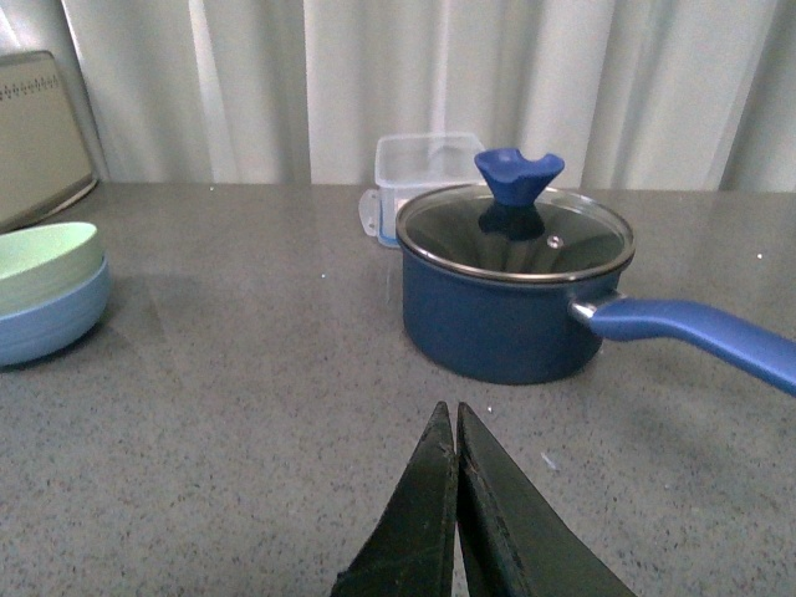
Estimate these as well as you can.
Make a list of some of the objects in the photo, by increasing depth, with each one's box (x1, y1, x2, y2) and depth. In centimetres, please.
- blue pot: [397, 149, 796, 396], 29.5 cm
- light green bowl: [0, 223, 103, 316], 32.4 cm
- blue bowl: [0, 257, 111, 366], 34.1 cm
- clear plastic container: [359, 133, 484, 248], 71.4 cm

